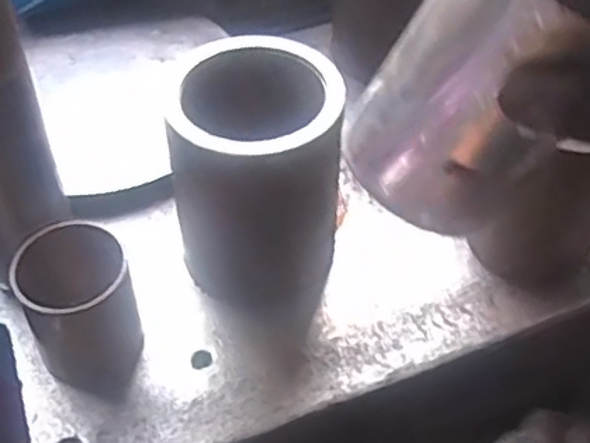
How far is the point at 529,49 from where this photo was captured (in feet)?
1.054

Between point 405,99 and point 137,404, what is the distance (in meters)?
0.268

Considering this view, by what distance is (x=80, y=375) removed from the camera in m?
0.509

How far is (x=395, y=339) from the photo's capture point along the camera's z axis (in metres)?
0.539

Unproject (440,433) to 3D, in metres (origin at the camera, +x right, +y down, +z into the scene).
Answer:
(0.146, 0.215, 0.822)

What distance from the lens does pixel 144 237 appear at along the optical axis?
2.001 ft

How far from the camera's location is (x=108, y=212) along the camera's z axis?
1.974 feet

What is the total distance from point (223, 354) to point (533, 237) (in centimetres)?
23.5

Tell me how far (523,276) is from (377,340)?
11.9cm

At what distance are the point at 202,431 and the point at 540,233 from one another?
27.4cm

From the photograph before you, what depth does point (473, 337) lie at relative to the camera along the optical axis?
0.544 metres

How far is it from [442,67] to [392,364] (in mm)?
240

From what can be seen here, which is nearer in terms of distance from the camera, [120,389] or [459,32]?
[459,32]

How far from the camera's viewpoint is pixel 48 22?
2.447 ft

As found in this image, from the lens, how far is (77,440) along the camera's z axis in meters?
0.495

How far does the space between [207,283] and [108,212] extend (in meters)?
0.106

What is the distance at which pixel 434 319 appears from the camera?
553mm

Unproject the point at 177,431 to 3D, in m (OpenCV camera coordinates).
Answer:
(-0.073, 0.130, 0.495)

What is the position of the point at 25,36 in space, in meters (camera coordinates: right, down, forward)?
(-0.256, -0.176, 0.727)
